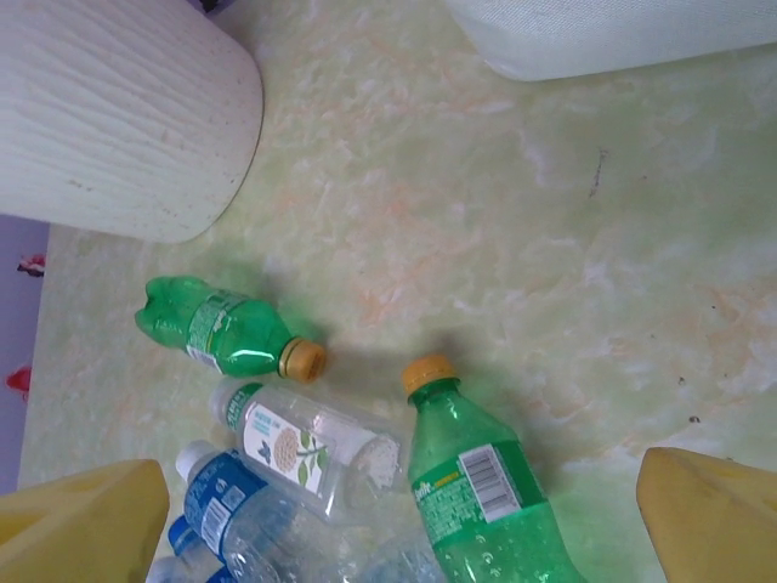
> distance left right from fingers to the green bottle @ 480,485?
38mm right
> How far must the jaws travel forward to reach the level of the green bottle @ 480,485?
88mm
> vertical gripper-frame offset to the green bottle @ 480,485?
97mm down
